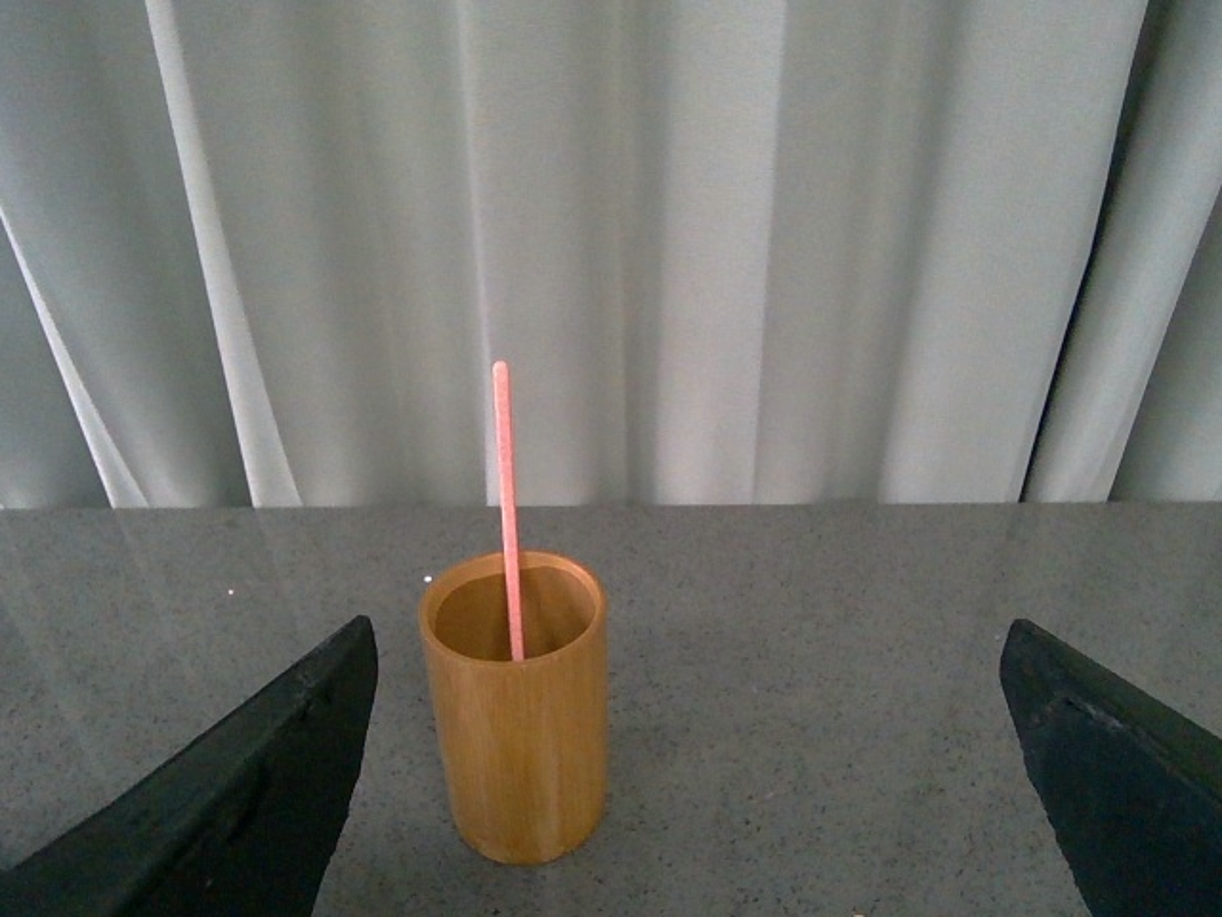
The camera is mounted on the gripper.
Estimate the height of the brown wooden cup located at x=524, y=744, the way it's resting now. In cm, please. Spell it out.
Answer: thirteen centimetres
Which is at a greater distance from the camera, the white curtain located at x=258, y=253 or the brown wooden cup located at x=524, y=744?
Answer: the white curtain
